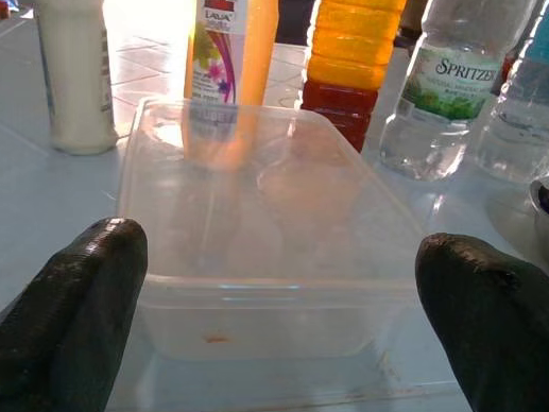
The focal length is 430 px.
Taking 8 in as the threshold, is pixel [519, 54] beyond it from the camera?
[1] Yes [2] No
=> 1
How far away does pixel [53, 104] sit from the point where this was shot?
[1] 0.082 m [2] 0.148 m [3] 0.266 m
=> 3
